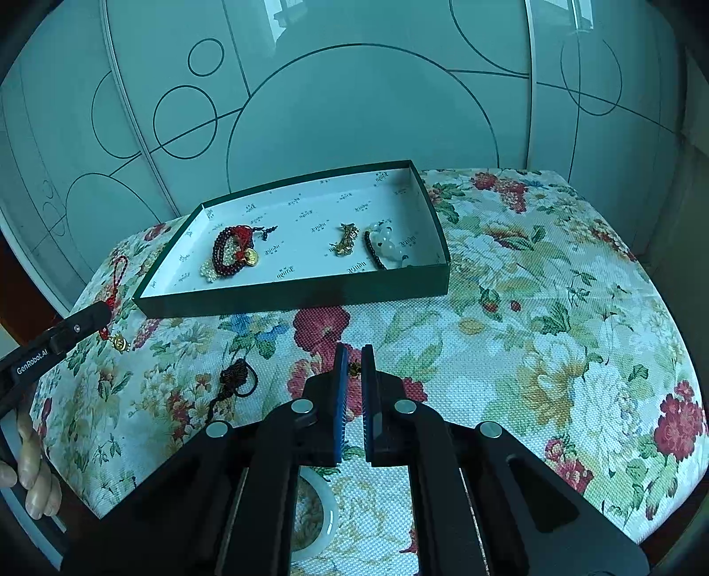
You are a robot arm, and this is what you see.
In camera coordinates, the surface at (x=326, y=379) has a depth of 97 mm.
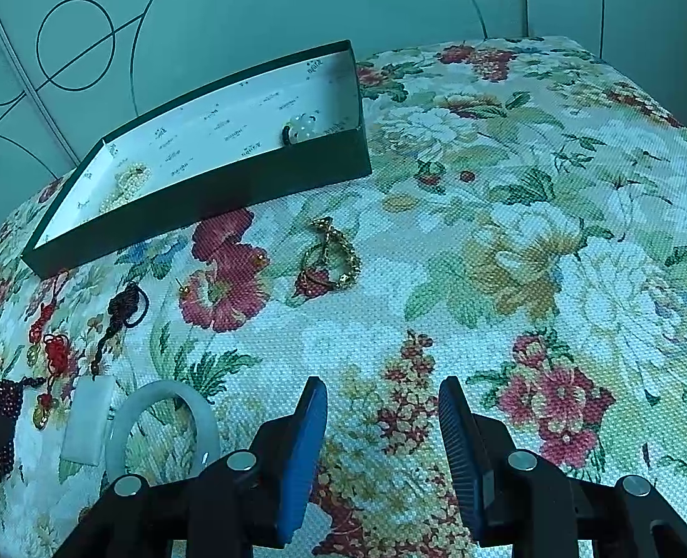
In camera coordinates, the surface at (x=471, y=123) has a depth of 258 mm.
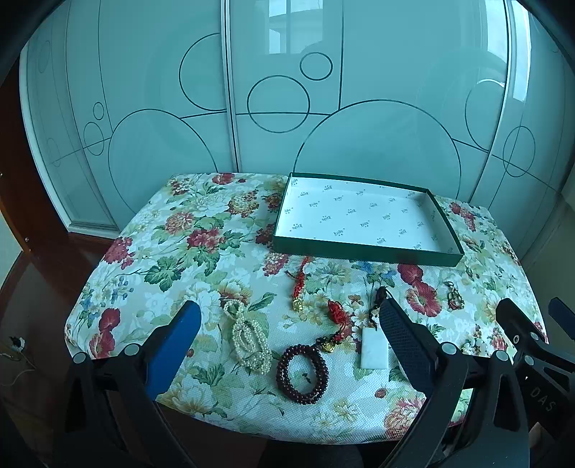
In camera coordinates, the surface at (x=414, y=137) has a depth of 447 mm.
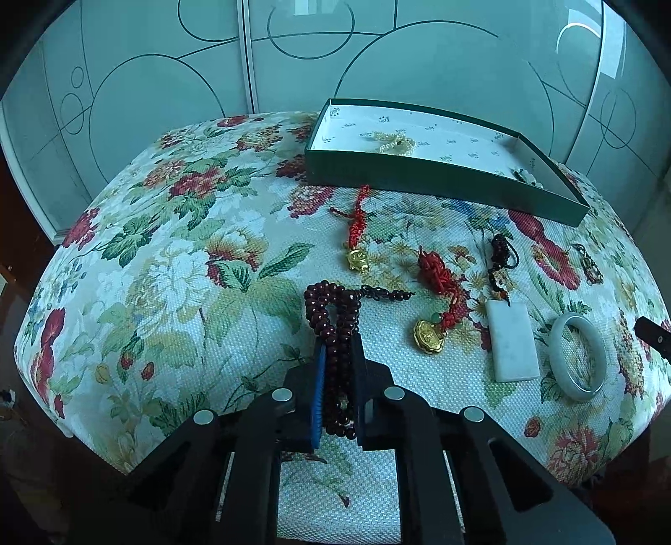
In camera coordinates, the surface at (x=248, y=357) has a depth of 129 mm.
